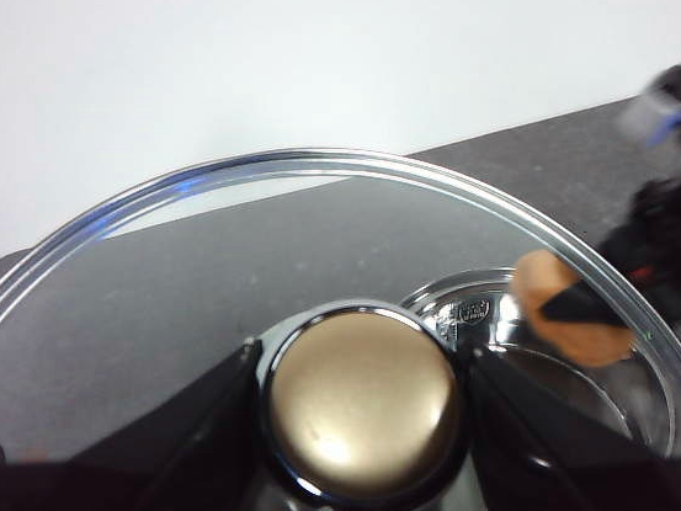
- closer: the potato at (588, 342) or the spot at pixel (200, 367): The potato at (588, 342).
- straight-line distance the potato at (588, 342) to the spot at pixel (137, 12): 0.631 m.
- the spot at pixel (490, 198) z-depth: 0.213 m.
- distance from camera to the spot at pixel (0, 312): 0.188 m.
- the spot at pixel (563, 484) range from camera: 0.075 m.
- the spot at pixel (137, 12) camera distance: 0.685 m.
- Euclidean the spot at pixel (642, 173)–the spot at pixel (490, 198): 0.713 m.
